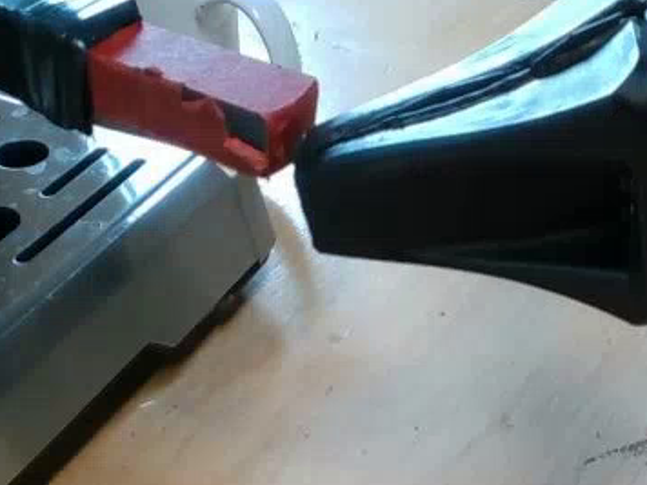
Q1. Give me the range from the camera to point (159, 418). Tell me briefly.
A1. Roughly 0.37 metres from the viewpoint.

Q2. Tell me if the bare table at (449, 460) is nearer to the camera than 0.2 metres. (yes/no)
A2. no

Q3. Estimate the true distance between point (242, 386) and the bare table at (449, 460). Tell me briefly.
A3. Best guess: 0.08 metres.

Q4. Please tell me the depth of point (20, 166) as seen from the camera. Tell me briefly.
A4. Depth: 0.40 metres.

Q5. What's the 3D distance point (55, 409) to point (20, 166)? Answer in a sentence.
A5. That's roughly 0.11 metres.

